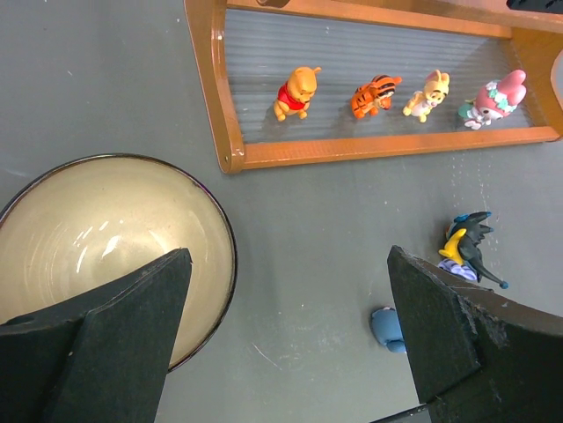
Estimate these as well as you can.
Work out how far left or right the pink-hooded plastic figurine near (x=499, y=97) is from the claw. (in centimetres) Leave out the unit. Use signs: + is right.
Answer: 22.7
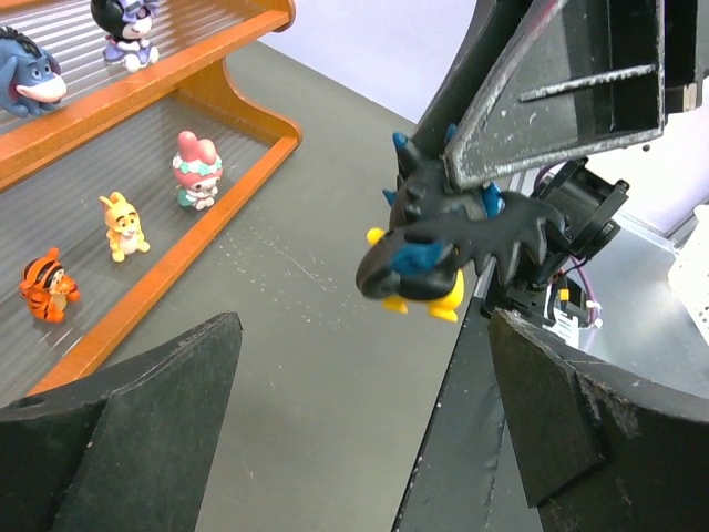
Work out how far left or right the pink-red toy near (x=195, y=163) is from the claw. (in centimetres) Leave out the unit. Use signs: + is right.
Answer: -14.9
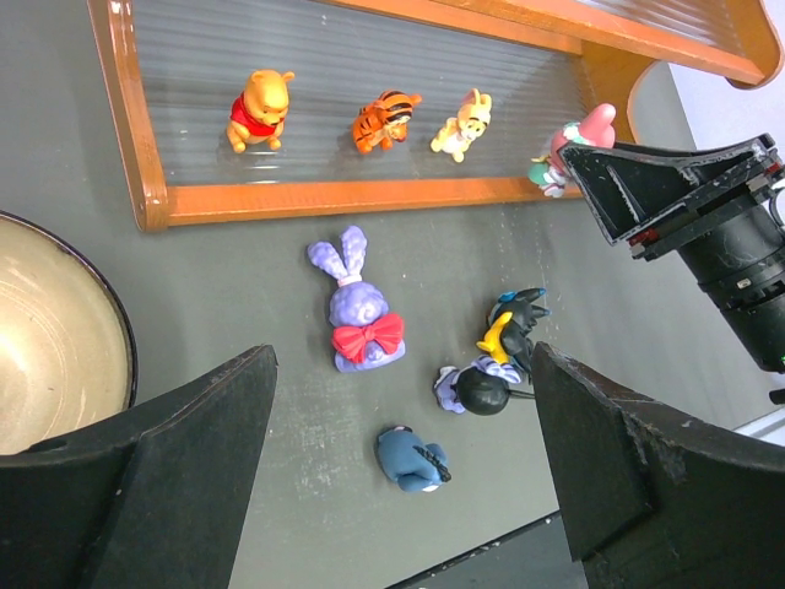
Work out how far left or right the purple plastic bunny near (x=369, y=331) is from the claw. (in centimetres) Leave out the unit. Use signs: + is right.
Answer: -1.9
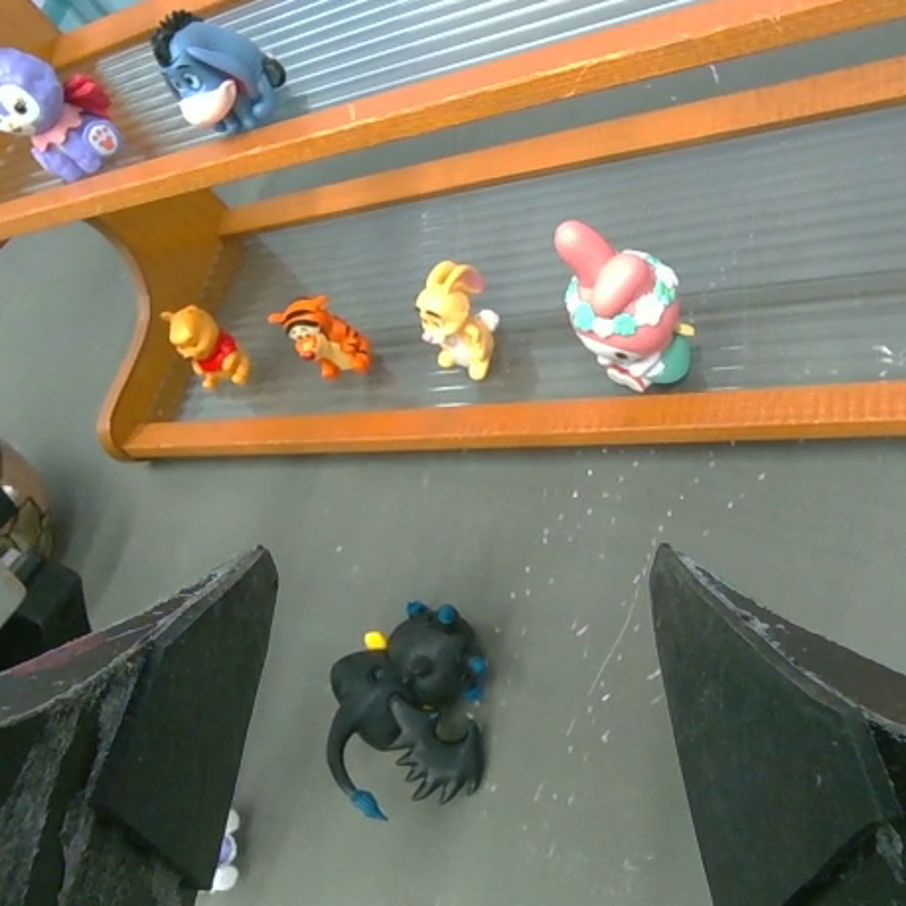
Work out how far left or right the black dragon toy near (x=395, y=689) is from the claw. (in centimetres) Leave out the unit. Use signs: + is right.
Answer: -2.9
